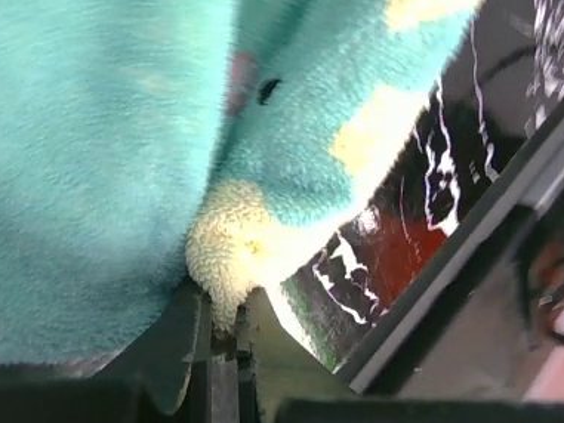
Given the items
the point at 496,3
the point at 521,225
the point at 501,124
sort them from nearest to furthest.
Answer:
the point at 496,3 < the point at 501,124 < the point at 521,225

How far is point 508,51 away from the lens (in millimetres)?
256

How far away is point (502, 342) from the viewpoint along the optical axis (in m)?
0.319

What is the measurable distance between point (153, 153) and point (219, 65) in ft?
0.081

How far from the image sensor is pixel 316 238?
0.442ft

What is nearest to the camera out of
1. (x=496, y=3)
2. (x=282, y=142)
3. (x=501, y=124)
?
(x=282, y=142)

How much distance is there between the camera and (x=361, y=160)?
131 millimetres

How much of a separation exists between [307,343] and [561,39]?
25.7 cm

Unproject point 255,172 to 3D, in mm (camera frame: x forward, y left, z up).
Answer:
(123, 6, 8)

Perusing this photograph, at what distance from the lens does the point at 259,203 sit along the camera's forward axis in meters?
0.123

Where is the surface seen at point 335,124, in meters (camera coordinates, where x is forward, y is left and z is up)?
(0.126, -0.011, 0.019)

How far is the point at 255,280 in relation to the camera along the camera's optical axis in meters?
0.126

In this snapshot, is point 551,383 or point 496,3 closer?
point 496,3

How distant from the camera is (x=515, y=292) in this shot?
315 mm

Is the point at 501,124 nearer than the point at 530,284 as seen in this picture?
Yes

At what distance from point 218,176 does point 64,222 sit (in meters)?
0.034

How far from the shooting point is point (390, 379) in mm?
252

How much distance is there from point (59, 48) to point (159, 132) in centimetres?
2.5

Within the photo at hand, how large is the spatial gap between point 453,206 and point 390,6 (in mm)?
143

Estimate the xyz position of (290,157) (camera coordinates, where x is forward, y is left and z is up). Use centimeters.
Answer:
(12.4, -0.2, 1.2)

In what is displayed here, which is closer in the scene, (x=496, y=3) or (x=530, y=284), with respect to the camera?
(x=496, y=3)

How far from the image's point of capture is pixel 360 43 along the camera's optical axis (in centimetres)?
12.6

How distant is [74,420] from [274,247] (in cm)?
8.8
